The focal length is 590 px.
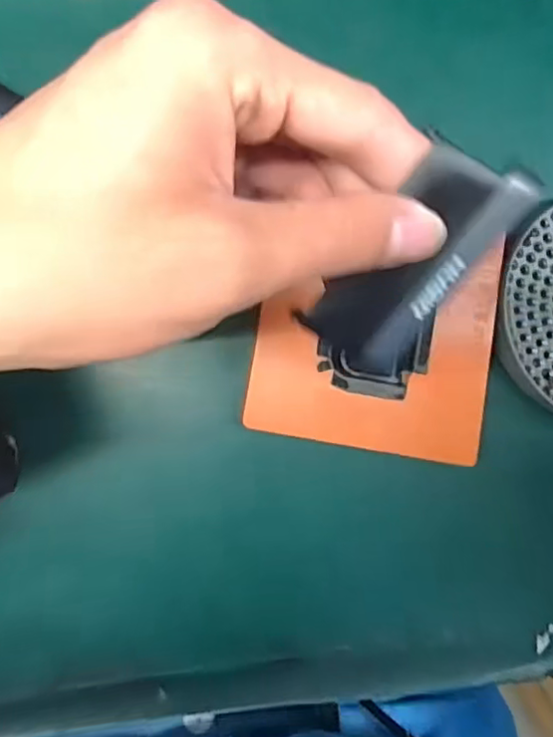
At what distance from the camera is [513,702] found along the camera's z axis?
3.582ft

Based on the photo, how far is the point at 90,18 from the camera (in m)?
0.276

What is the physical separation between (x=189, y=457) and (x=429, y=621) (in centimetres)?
13.6

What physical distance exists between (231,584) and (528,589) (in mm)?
143

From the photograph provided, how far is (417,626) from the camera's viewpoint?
0.310m

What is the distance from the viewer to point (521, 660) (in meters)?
0.315

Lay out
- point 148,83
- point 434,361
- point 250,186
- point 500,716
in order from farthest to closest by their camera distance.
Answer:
point 500,716 > point 434,361 > point 250,186 > point 148,83

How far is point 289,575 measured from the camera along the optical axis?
310mm

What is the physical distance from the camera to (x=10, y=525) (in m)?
0.286

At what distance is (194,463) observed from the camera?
305 millimetres

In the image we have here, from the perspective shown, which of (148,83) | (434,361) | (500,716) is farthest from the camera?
(500,716)

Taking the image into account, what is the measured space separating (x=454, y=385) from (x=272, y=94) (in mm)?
200

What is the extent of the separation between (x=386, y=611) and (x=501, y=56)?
0.285 metres

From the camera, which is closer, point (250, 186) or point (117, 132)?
point (117, 132)

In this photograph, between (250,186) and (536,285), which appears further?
(536,285)

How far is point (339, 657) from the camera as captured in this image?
314mm

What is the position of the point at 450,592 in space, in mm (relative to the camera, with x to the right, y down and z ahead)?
(81, 101, 308)

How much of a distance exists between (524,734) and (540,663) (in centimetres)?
92.9

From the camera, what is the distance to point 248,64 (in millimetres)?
111

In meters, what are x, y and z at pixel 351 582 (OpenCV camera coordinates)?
(0.035, 0.098, 0.311)

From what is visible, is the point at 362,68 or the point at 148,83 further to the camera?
the point at 362,68

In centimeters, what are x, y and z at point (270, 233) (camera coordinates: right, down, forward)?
(-0.1, -3.0, 12.4)

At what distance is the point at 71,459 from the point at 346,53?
25.1 cm
